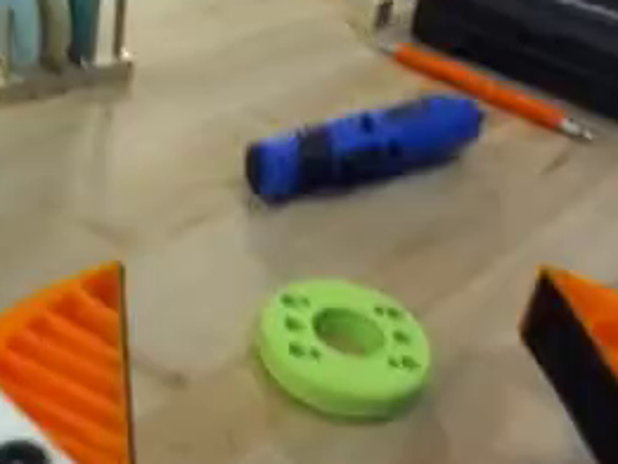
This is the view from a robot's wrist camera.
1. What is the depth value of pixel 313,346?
44.5 centimeters or so.
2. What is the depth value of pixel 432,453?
43.5 centimeters or so.
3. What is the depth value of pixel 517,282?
57.5 centimeters or so.
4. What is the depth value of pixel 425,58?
81.8 centimeters or so.
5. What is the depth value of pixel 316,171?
58.7 centimeters or so.
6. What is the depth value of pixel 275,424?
42.2 centimeters or so.
